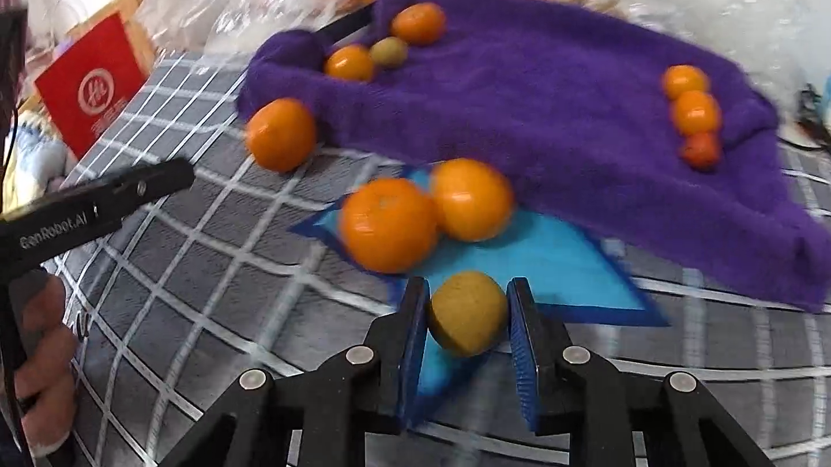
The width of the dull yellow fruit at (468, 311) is 2.7cm.
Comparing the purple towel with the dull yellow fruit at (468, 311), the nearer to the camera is the dull yellow fruit.
